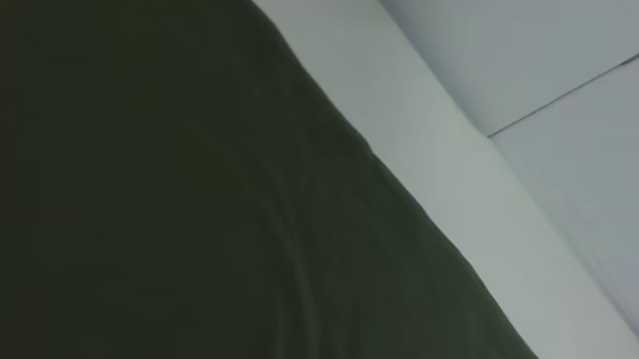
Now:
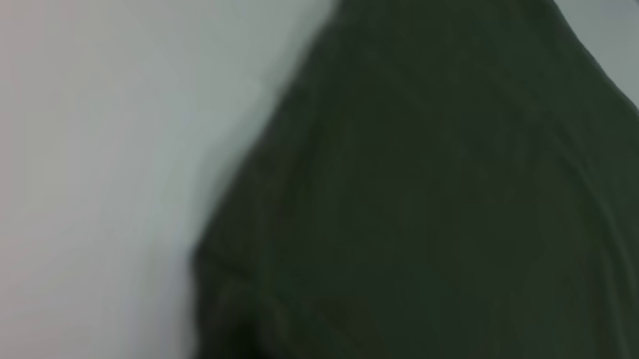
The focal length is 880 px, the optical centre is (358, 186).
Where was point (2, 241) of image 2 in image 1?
out of view
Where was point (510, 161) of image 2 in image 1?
[162, 211]
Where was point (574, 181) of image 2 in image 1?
[256, 229]
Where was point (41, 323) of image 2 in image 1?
out of view
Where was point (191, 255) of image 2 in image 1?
out of view
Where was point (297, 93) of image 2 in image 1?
out of view
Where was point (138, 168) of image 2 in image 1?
out of view
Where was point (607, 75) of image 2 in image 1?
[338, 106]
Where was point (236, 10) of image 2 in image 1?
out of view
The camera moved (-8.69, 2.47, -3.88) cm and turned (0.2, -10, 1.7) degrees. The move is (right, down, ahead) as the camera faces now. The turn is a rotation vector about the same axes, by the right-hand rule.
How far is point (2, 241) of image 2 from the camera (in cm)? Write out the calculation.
Match in image 1: out of view, so can't triangulate
Depth ≈ 18.7 cm
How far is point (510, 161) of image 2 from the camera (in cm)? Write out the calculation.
Match in image 1: (162, 211)
Lens distortion: small
Without the rotation = (162, 211) rotated by (-0.2, 10, -1.7) degrees = (320, 217)
Disparity in x = 320 − 510 = -190 px
Pixels from centre = 320 − 358 = -38 px
Depth = (focal length × move right − pixels from centre × move ahead) ÷ disparity = (880 × (-8.69) − (-38) × (-3.88)) ÷ (-190) = (-7647.2 − 147.44) ÷ (-190) = -7794.64 ÷ (-190) = 41.0 cm
